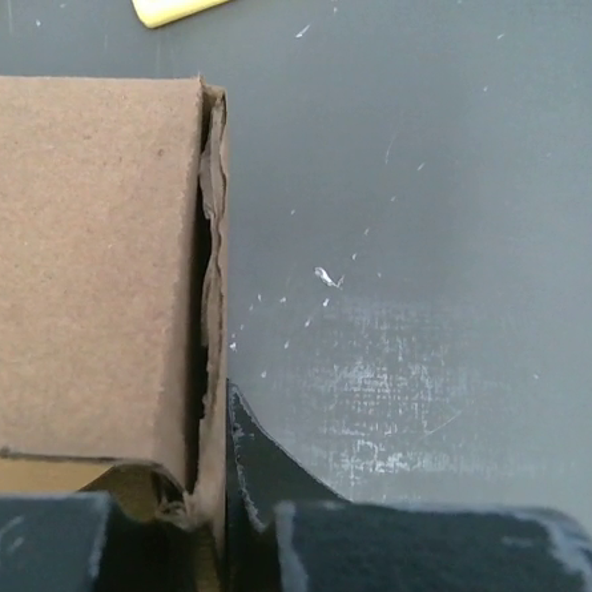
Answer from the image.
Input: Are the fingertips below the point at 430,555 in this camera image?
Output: no
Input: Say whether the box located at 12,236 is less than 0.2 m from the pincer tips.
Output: yes
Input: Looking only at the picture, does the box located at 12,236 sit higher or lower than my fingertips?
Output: higher
